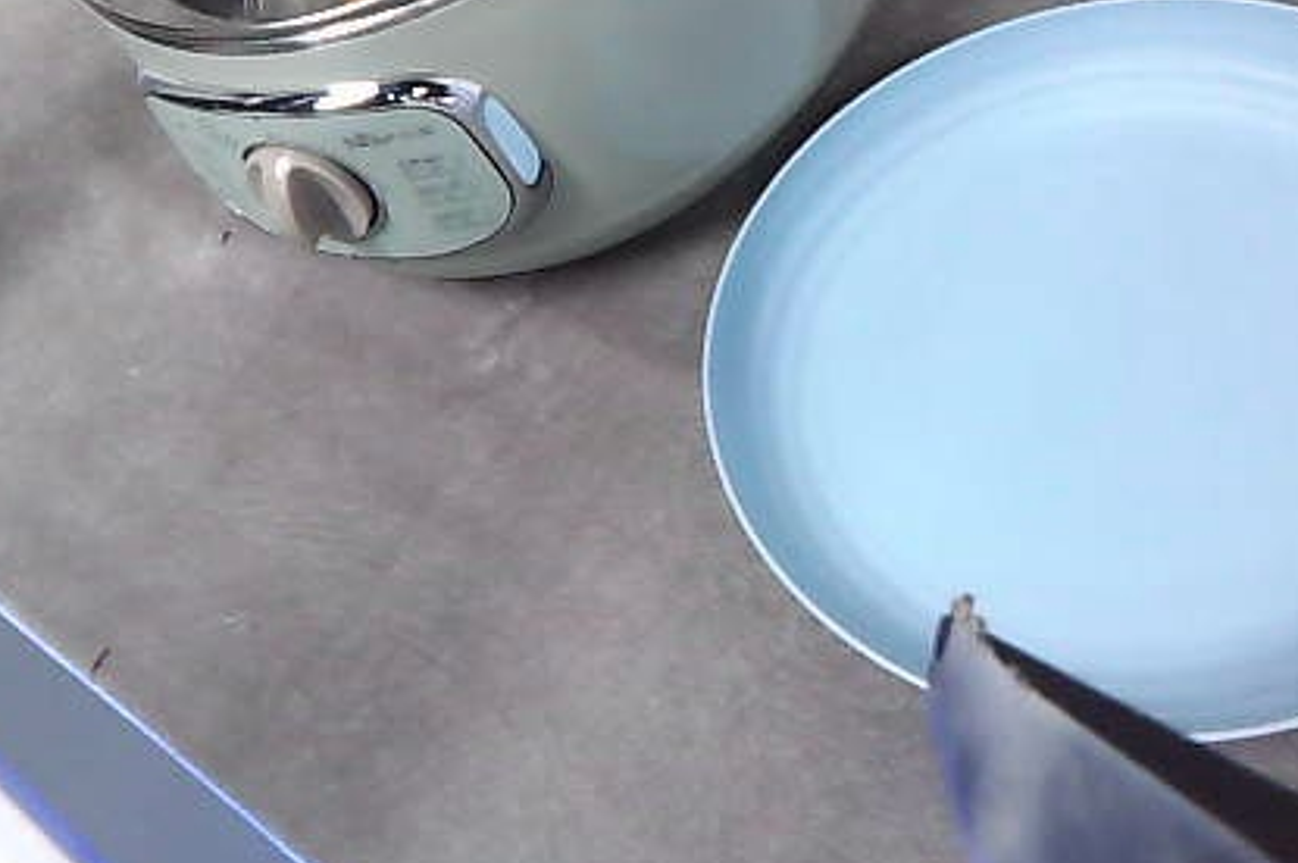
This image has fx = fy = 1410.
Would the knob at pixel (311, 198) get closer to the centre if the camera's view shifted left? Answer: yes
Which half of the picture (right or left) would you mask so that the knob stays visible? Answer: right
